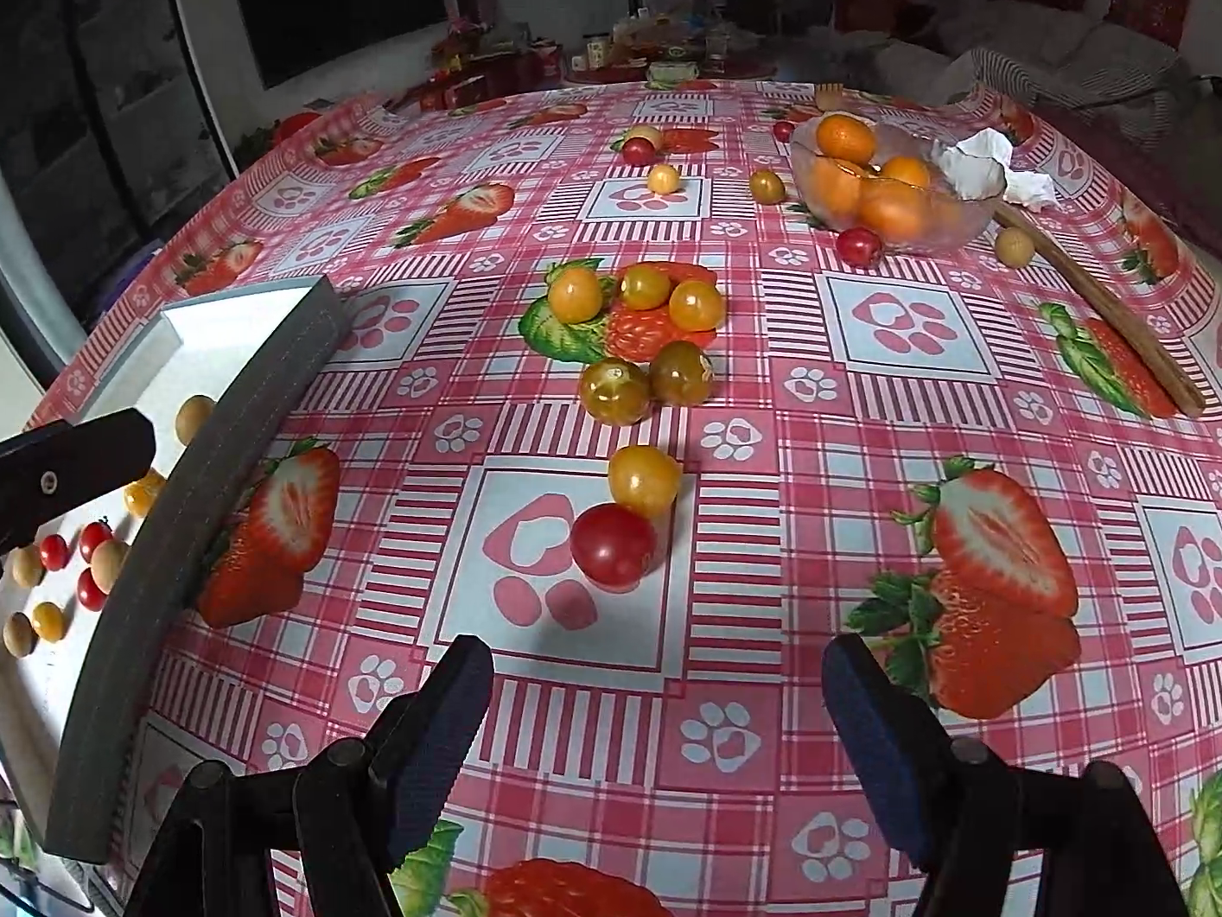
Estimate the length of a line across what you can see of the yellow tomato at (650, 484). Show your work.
True size ≈ 2.1 cm
Edge pixels: (610, 459), (675, 499)
Apparent size = √((675 - 610)² + (499 - 459)²) = 76 px
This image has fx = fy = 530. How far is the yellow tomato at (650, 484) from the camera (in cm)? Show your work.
Distance from the camera = focal length × true size / apparent size = 530 × 2.1 / 76 = 14.6 cm
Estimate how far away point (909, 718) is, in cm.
7.7
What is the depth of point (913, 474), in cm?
16.1
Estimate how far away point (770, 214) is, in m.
0.263
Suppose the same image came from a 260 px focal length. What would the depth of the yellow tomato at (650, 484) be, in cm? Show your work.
Distance from the camera = focal length × true size / apparent size = 260 × 2.1 / 76 = 7.2 cm
